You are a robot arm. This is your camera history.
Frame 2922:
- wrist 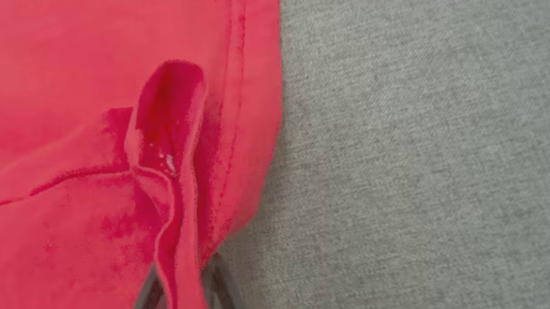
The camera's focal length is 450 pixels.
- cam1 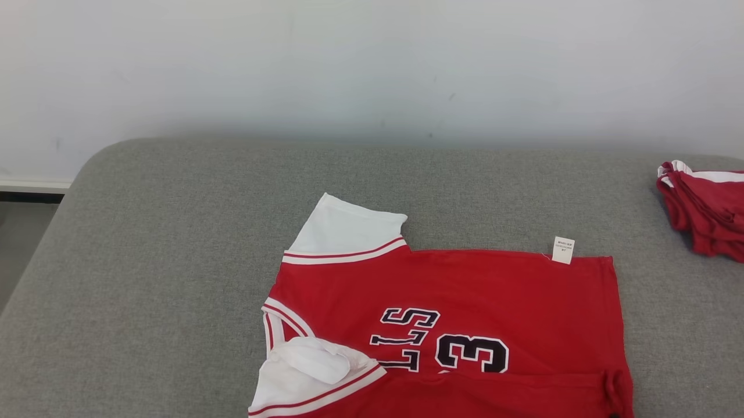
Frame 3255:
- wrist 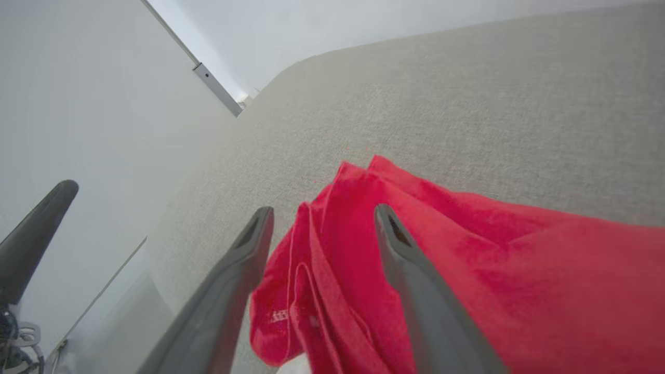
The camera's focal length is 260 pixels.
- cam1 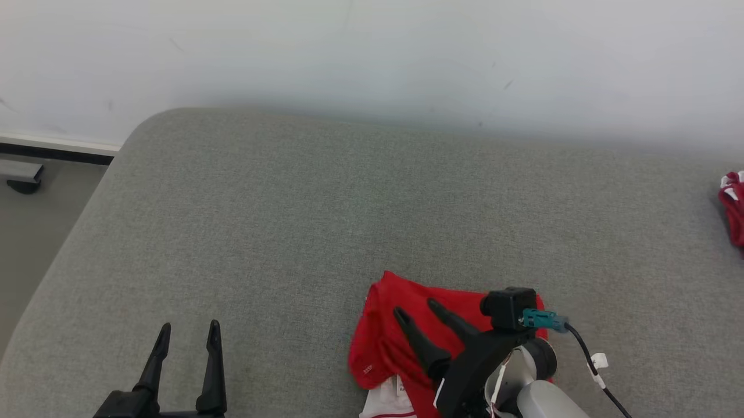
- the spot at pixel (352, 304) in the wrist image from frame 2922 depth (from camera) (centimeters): 11.9
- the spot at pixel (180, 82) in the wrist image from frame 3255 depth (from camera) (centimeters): 100.6
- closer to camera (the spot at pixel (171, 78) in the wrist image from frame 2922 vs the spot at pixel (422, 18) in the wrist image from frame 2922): spot at pixel (171, 78) in the wrist image from frame 2922
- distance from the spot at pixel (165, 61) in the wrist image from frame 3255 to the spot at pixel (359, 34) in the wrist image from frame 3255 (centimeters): 83.5
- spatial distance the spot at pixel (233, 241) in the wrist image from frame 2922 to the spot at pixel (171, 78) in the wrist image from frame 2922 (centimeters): 5.1
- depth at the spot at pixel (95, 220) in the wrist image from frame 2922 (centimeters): 12.2
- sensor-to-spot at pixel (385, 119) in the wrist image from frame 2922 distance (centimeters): 14.7
